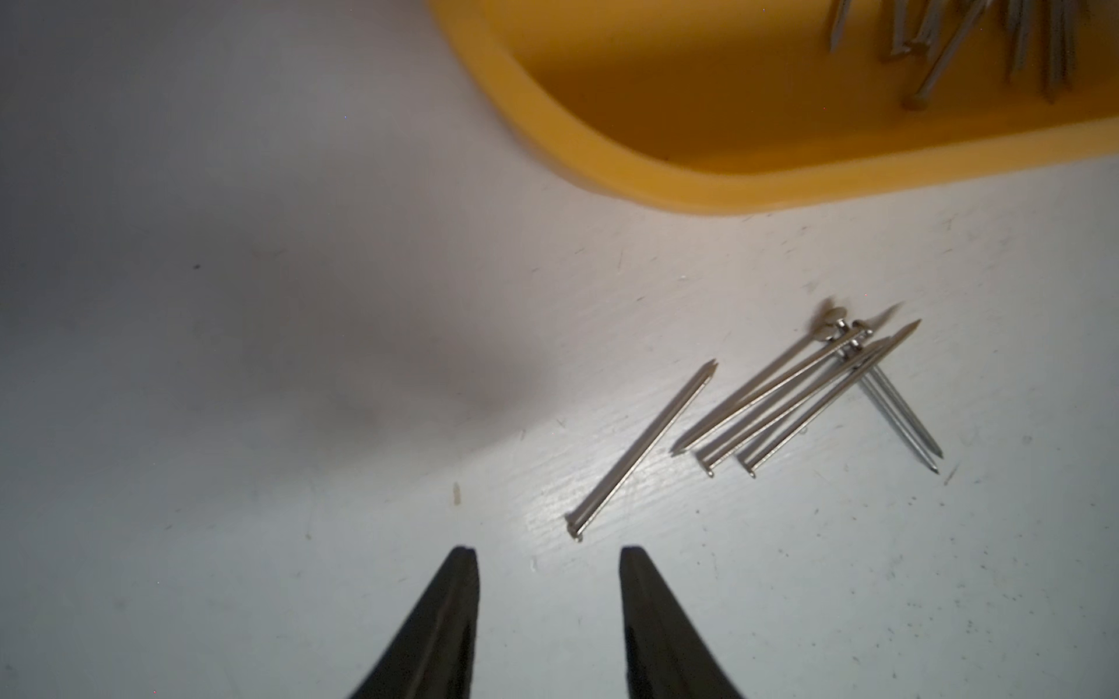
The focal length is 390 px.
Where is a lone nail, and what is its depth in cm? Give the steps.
Position in the image: (644, 444)
Endpoints: (569, 531), (708, 361)
Size in pixels = √((708 - 569)² + (531 - 361)²) = 220 px
Physical size ≈ 7.5 cm
Depth = focal length · physical size / size in pixels = 390 · 7.5 / 220 = 13.3 cm
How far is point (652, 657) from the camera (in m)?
0.07
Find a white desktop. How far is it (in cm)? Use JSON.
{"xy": [243, 181], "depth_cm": 11.2}
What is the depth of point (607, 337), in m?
0.13
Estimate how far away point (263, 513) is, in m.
0.13
